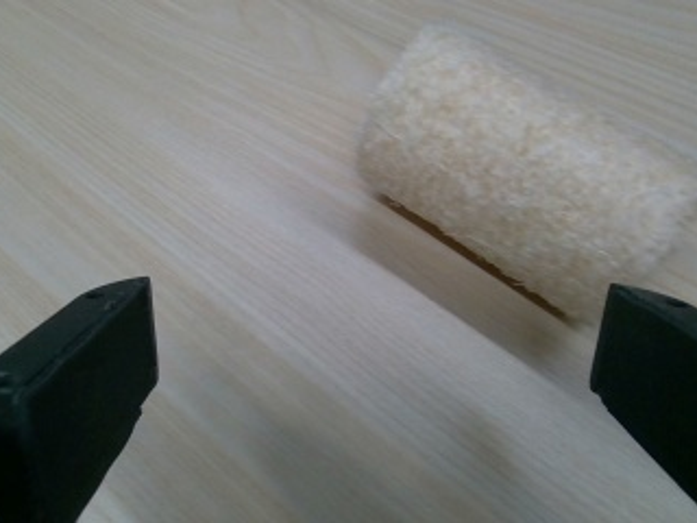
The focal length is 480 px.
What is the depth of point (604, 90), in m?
0.187
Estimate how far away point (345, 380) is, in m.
0.129
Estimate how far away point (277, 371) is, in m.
0.130
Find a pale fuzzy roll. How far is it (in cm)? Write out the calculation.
Position in the image: (528, 208)
Edges: (373, 98), (661, 257)
Span in the image = √((661 − 373)² + (257 − 98)²) = 329 px
Physical span ≈ 7.7 cm
Depth = focal length × physical span ÷ span in the image = 480 × 7.7 ÷ 329 = 11.2 cm
